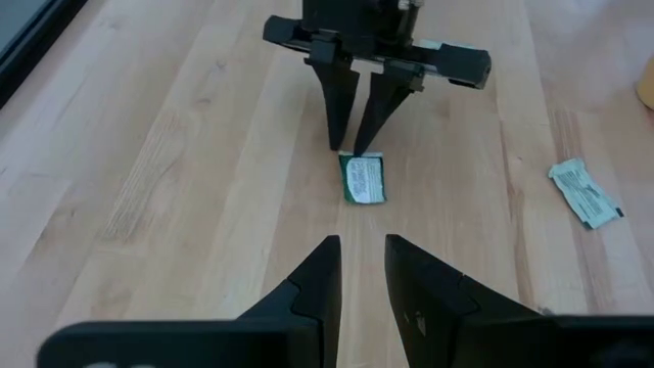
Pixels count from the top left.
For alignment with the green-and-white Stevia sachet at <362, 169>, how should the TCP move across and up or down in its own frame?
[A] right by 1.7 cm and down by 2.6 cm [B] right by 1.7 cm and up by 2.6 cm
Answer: A
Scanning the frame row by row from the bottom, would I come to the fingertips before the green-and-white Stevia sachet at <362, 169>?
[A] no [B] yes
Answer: B
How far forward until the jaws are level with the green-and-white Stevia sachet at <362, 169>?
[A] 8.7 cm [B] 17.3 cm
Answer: B
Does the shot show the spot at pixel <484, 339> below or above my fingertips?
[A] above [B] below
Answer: B
